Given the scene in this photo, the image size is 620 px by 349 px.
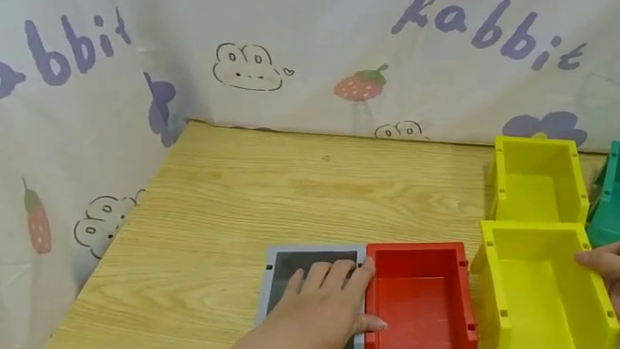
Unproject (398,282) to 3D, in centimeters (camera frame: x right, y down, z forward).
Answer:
(10.3, 14.1, 53.6)

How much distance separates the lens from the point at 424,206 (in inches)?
24.08

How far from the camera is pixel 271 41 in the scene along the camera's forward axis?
0.604 metres

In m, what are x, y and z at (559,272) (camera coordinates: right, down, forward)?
(0.267, 0.117, 0.460)

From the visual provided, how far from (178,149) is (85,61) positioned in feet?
0.719

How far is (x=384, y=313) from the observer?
51.7 cm

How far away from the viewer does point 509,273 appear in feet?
1.585

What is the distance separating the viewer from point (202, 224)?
0.643 meters

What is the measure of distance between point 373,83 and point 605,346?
1.412 feet

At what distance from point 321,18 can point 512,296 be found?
0.412 meters

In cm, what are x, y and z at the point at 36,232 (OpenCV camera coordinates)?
(-26.4, 6.4, 51.0)

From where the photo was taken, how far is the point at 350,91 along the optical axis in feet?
2.089

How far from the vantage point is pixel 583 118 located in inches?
22.75

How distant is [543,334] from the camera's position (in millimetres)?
429

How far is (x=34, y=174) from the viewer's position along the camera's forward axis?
1.731 ft
